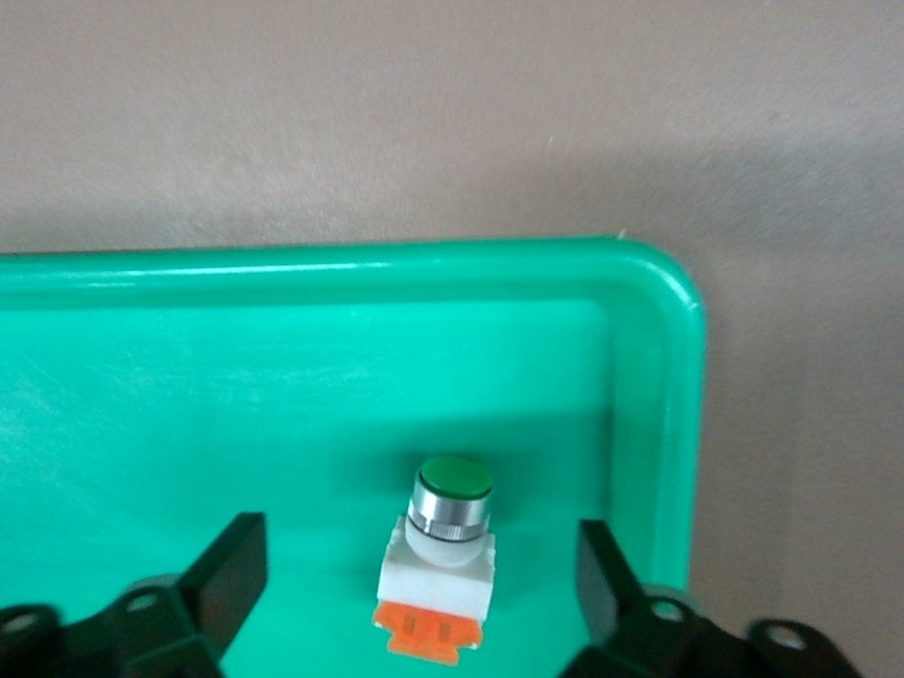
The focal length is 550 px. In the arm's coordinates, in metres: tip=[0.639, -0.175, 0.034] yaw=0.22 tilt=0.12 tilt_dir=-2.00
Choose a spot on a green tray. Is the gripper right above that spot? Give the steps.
Green tray: pixel (187, 389)
Where the gripper would land: (426, 536)
Offset right in the image ≈ -0.090 m
Offset up in the image ≈ 0.041 m
Image right, in the arm's axes = (cos(yaw), sin(yaw)) = (cos(0.22), sin(0.22)) = (0.976, 0.218)
Image up, in the arm's axes = (-sin(yaw), cos(yaw)) = (-0.218, 0.976)
Move = offset right × image right + offset up × image up = -0.090 × (0.976, 0.218) + 0.041 × (-0.218, 0.976) = (-0.097, 0.020) m
Goal = tip + move = (0.639, -0.175) + (-0.097, 0.020) = (0.542, -0.155) m
Distance to move = √((-0.097)² + 0.020²) = 0.099 m
Lined up (within 0.02 m)? 0.099 ≥ 0.02, so no
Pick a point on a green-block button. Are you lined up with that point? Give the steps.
Green-block button: pixel (449, 476)
Where the gripper would land: (426, 536)
Offset right in the image ≈ 0.006 m
Offset up in the image ≈ 0.015 m
Image right, in the arm's axes = (cos(yaw), sin(yaw)) = (cos(0.22), sin(0.22)) = (0.976, 0.218)
Image up, in the arm's axes = (-sin(yaw), cos(yaw)) = (-0.218, 0.976)
Move = offset right × image right + offset up × image up = 0.006 × (0.976, 0.218) + 0.015 × (-0.218, 0.976) = (0.003, 0.016) m
Goal = tip + move = (0.639, -0.175) + (0.003, 0.016) = (0.642, -0.159) m
Distance to move = √(0.003² + 0.016²) = 0.016 m
Lined up (within 0.02 m)? 0.016 < 0.02, so yes
